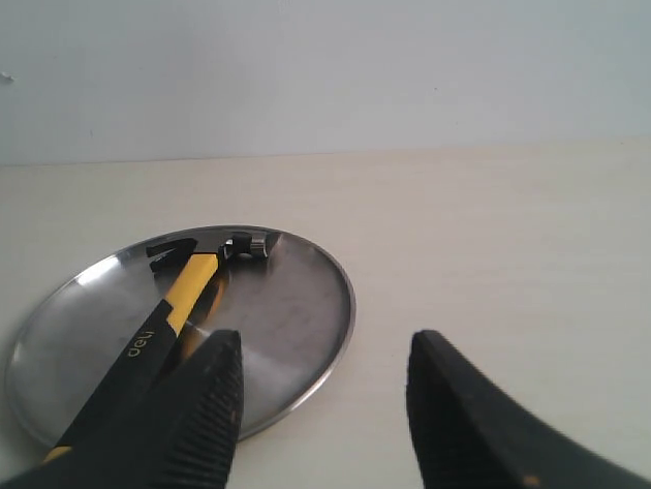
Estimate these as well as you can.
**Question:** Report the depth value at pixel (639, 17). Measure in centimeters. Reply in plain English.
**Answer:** The z-distance from the camera to pixel (639, 17) is 57.7 centimeters.

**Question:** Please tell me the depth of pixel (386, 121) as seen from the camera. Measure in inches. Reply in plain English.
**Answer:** From the lens, pixel (386, 121) is about 26.1 inches away.

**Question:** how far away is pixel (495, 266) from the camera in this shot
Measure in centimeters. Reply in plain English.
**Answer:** The camera is separated from pixel (495, 266) by 45.3 centimeters.

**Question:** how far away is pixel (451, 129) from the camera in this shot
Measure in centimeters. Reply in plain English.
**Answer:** The estimated depth of pixel (451, 129) from the camera is 66.8 centimeters.

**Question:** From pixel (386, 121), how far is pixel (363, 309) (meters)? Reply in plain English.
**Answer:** The segment joining pixel (386, 121) and pixel (363, 309) has a length of 0.331 meters.

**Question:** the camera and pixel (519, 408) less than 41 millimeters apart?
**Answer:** no

